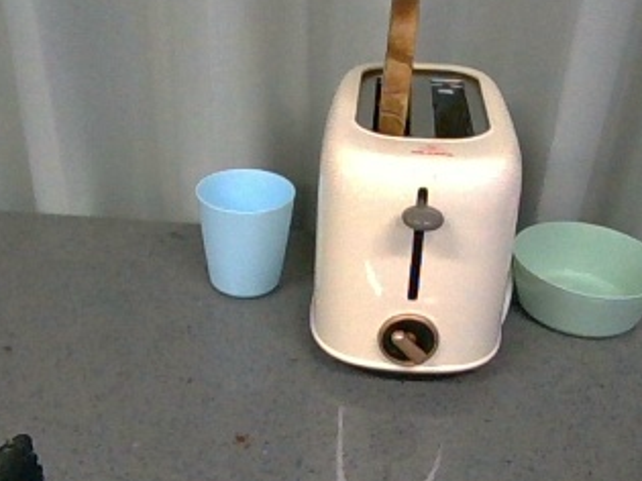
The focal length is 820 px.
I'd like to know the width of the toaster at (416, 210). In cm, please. Around 12.4cm, I'd say.
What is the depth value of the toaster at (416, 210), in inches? It's about 18.8in away.
